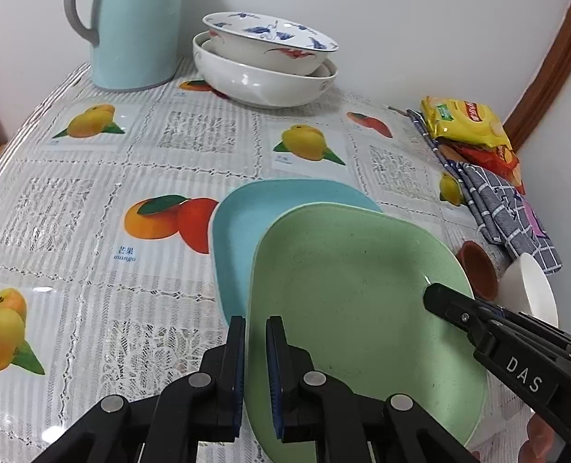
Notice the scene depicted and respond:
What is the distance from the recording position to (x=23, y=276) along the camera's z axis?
5.38 inches

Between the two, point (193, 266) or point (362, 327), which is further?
point (193, 266)

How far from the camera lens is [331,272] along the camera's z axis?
167 mm

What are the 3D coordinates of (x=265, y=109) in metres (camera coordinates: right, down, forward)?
(-0.023, -0.159, 0.342)

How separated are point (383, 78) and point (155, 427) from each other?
1.961ft

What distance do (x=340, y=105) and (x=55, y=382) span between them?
486mm

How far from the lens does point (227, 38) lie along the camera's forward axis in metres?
0.258

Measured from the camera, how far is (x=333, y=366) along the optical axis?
137 mm

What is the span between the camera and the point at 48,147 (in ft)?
0.679

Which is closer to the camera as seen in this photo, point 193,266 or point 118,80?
point 193,266

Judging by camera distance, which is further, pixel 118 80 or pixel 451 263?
pixel 118 80

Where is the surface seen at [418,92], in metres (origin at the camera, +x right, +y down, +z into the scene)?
(0.289, -0.298, 0.502)

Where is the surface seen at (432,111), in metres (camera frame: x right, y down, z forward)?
(0.281, -0.229, 0.446)

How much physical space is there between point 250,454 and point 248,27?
1.644ft

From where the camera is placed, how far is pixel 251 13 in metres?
0.341

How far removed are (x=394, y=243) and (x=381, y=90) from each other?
45.2 centimetres

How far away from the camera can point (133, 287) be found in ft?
0.544

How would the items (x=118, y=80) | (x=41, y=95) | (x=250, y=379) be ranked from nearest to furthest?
(x=250, y=379), (x=118, y=80), (x=41, y=95)

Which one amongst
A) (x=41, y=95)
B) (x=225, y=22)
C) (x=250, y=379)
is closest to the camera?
(x=250, y=379)

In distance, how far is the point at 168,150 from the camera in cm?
24.7

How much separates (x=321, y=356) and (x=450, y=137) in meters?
0.480

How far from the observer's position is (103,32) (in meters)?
0.223

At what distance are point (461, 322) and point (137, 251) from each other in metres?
0.216
